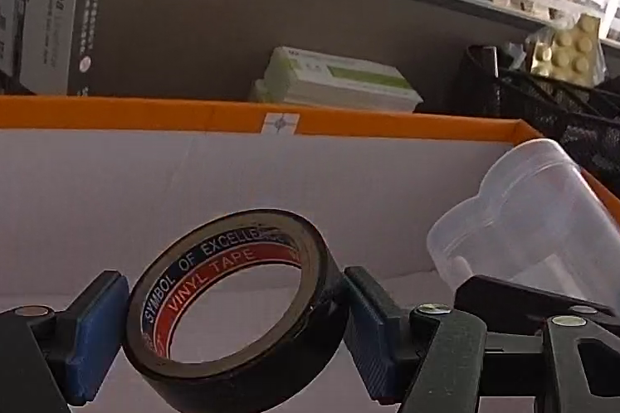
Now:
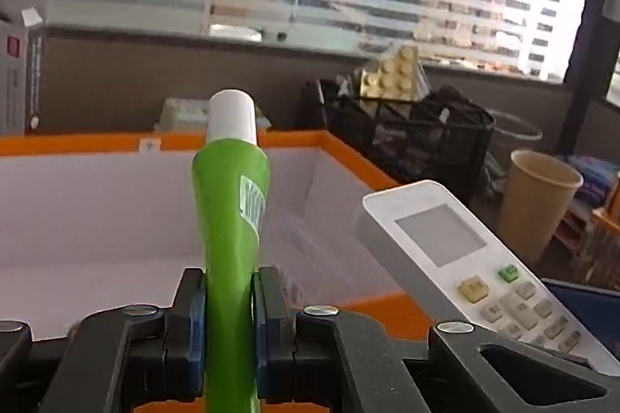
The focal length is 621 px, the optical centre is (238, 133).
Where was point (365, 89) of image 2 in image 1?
[537, 65]
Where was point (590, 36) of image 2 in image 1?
out of view
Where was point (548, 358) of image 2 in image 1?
on the gripper
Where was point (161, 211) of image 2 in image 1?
hidden
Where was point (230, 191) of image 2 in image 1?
moved
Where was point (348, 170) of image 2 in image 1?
hidden
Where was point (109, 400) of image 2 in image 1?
on the gripper
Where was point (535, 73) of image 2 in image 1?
out of view
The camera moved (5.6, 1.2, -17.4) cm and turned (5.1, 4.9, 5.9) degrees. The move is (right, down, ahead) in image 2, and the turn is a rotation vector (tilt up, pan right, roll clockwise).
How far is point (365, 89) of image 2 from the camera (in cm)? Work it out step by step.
Match in image 1: (537, 65)
Lens distortion: too large to triangulate
Depth by eye ≈ 63.4 cm
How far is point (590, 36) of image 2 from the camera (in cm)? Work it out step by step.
Match in image 1: out of view, so can't triangulate
Depth by eye ≈ 72.3 cm
